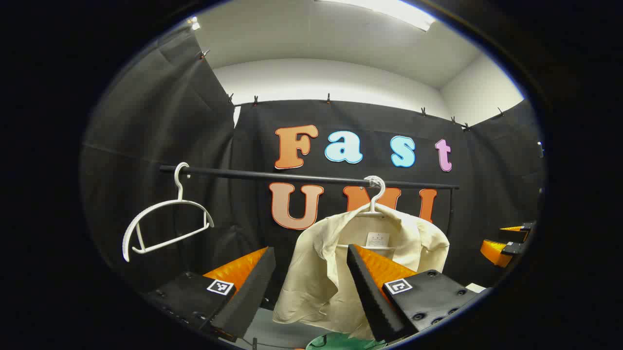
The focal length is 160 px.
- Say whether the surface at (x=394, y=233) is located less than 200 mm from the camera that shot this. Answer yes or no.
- No
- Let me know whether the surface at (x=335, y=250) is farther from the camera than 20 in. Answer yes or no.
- No
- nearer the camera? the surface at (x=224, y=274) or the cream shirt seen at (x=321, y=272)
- Pretty sure it's the surface at (x=224, y=274).
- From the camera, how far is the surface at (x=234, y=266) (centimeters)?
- It's about 9.2 cm away.
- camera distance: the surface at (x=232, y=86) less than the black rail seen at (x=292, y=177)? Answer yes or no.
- No
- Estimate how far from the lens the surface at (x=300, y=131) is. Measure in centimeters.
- The camera is 102.4 cm from the surface at (x=300, y=131).
